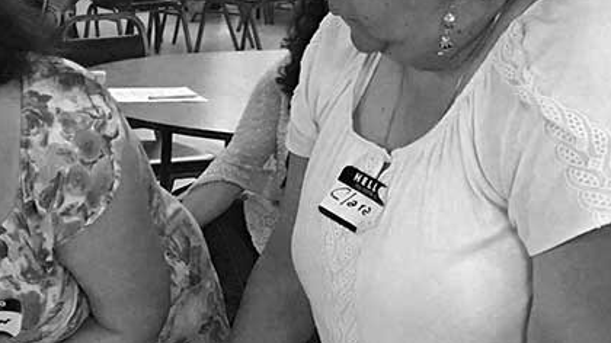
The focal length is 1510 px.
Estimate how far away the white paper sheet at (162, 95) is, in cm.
422.7
